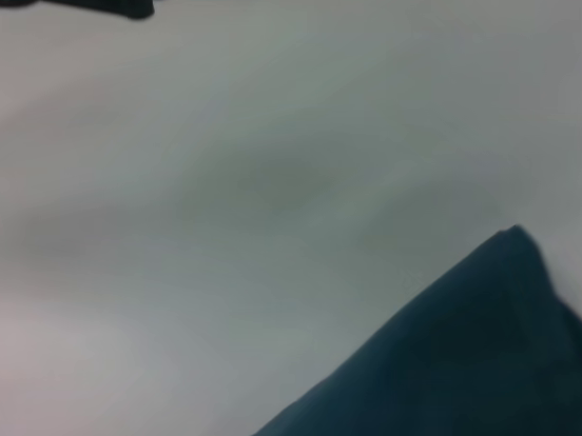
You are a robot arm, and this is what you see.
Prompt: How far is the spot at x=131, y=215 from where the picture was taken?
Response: 36.0 cm

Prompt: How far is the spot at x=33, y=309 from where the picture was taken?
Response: 34.1 cm

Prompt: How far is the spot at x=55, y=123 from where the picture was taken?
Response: 39.8 cm

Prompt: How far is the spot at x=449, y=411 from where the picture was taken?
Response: 26.6 cm

